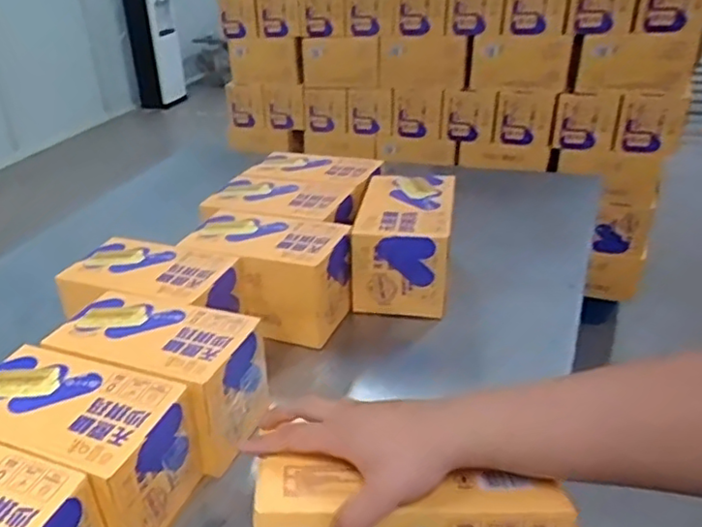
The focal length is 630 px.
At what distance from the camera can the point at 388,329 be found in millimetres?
939

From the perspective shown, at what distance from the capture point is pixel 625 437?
431 mm

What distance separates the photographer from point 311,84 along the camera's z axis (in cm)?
188.2

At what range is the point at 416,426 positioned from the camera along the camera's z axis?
0.46 metres

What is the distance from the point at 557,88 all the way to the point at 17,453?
1438mm

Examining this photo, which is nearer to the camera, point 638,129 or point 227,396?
point 227,396

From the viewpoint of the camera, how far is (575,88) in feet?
5.21

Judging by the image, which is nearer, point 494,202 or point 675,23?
point 494,202

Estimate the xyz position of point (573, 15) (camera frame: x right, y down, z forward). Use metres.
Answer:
(0.456, -0.520, 1.501)

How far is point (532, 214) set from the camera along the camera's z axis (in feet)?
3.83

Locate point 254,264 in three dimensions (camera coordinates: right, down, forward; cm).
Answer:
(-13.5, 0.3, 85.6)

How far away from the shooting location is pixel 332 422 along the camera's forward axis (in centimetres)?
49.4

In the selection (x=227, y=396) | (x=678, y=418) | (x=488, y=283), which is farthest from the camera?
(x=488, y=283)

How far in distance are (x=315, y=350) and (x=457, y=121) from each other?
1.05 meters

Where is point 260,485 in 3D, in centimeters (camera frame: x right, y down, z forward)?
(-6.8, 16.7, 45.7)

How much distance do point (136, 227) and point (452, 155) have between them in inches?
40.16

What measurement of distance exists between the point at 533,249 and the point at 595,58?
667 mm

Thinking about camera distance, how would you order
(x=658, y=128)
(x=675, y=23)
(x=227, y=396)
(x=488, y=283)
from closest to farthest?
(x=227, y=396) < (x=488, y=283) < (x=675, y=23) < (x=658, y=128)

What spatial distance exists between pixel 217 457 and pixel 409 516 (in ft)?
0.93

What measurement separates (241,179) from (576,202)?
602 mm

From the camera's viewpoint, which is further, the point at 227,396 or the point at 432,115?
the point at 432,115

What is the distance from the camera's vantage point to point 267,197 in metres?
1.03

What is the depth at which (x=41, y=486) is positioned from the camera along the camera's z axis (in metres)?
0.48
